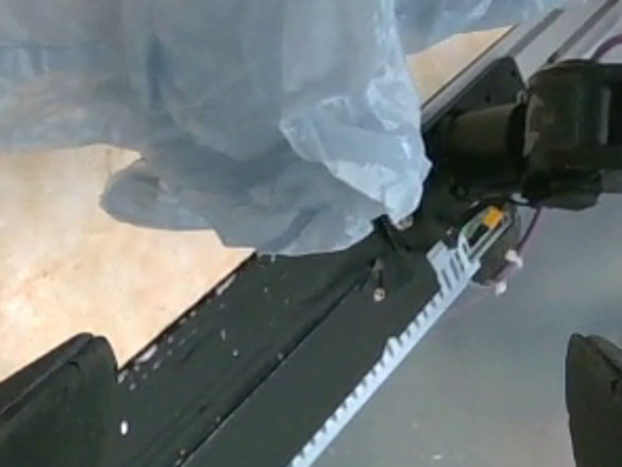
For my depth test, please say which of the surface at (364, 205) and the surface at (278, 465) is the farther object.
surface at (278, 465)
For my depth test, please say which of the surface at (230, 141) and the surface at (91, 411) is the farther object.
surface at (230, 141)
For my depth test, please say which of the surface at (55, 257) and the surface at (469, 411) is the farther object.
surface at (469, 411)
How far away from the viewer does the surface at (442, 177) sit, in centimetres?
63
For the log: distance between the surface at (278, 465) and the surface at (469, 411), in centimetres?
19
Using depth, how far is the surface at (364, 205) from the surface at (230, 141), in centimetres?
4
